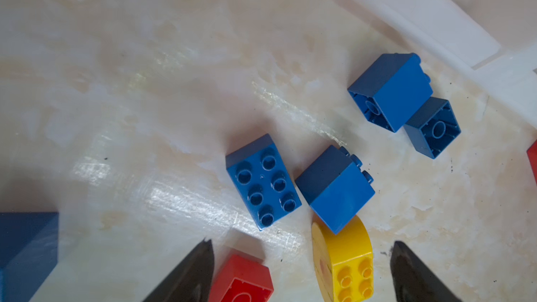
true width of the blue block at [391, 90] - 0.052 metres
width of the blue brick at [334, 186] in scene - 0.042 metres
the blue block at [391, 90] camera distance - 0.150 metres
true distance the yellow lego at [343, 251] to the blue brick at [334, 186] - 0.045 metres
